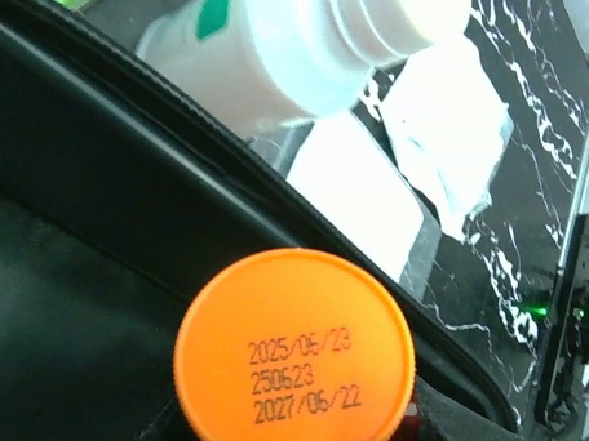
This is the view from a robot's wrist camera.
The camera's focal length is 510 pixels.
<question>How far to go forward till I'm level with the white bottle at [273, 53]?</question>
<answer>It's 0.040 meters.</answer>
